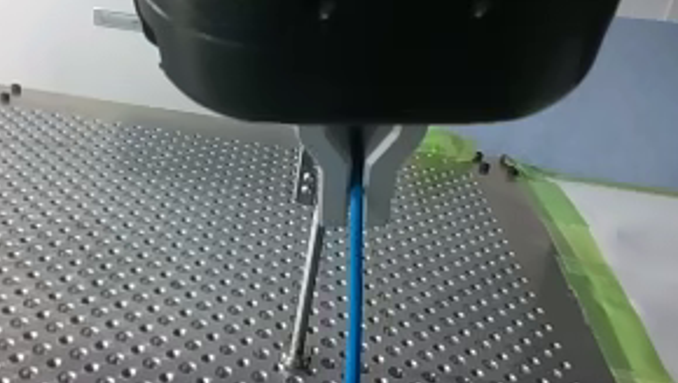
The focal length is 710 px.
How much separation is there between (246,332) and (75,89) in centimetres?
92.5

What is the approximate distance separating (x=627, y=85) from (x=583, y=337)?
636mm

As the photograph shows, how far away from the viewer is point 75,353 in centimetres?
38.8

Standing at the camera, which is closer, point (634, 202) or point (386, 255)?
point (386, 255)

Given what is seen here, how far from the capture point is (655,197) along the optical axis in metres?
0.776

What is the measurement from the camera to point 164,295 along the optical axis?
1.469 ft

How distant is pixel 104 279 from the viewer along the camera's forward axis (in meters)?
0.452

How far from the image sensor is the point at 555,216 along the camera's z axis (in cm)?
67.2

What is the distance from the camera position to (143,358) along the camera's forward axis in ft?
1.283

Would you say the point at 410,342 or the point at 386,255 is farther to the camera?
the point at 386,255

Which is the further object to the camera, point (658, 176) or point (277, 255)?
point (658, 176)

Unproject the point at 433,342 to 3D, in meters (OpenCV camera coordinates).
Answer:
(0.059, 0.095, 0.454)

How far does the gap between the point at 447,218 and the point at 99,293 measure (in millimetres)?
310

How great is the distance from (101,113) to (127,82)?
1.725 feet

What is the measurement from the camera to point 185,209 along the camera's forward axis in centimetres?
55.8

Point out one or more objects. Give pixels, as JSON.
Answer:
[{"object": "thin metal post", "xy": [305, 279]}]

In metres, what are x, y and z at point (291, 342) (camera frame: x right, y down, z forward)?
(-0.028, 0.087, 0.407)

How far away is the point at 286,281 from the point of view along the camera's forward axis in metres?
0.488
